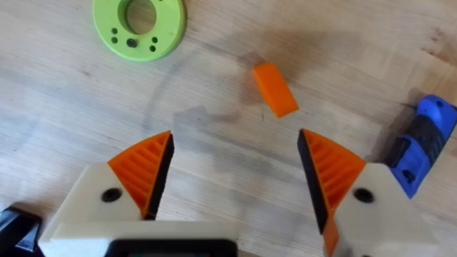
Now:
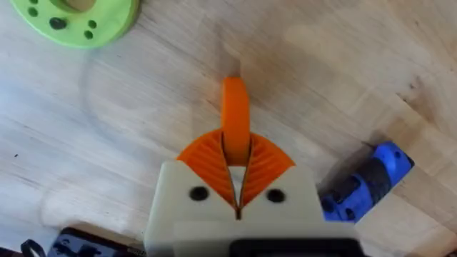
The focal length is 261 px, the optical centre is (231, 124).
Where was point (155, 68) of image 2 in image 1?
[202, 69]
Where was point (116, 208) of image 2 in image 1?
[185, 206]
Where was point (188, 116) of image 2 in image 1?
[235, 106]
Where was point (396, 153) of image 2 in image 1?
[438, 102]
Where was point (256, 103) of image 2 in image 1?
[291, 83]
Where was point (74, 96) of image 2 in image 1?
[143, 104]
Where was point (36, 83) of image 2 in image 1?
[115, 99]
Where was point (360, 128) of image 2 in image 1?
[395, 89]
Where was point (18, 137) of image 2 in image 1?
[104, 148]
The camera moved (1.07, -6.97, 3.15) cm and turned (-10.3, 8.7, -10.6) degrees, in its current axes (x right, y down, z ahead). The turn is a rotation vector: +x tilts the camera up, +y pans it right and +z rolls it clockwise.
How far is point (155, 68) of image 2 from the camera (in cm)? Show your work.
Same point in image 1: (202, 69)
Lens distortion: small
Without the rotation = (202, 69) rotated by (10.3, -8.7, 10.6) degrees = (174, 7)
Shift in y = 7 - 68 = -61 px
Pixels from centre = 7 - 124 = -117 px
Depth = (focal length * move down - pixels from centre * move ahead) / shift = (261 * (-6.97) - (-117) * 3.15) / (-61) = (-1819.17 - (-368.55)) / (-61) = -1450.62 / (-61) = 23.8 cm
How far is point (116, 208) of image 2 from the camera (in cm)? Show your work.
Same point in image 1: (185, 206)
Lens distortion: small
Without the rotation = (185, 206) rotated by (10.3, -8.7, 10.6) degrees = (135, 146)
Shift in y = 146 - 208 = -62 px
Pixels from centre = 146 - 124 = 22 px
Depth = (focal length * move down - pixels from centre * move ahead) / shift = (261 * (-6.97) - 22 * 3.15) / (-62) = (-1819.17 - 69.3) / (-62) = -1888.47 / (-62) = 30.5 cm
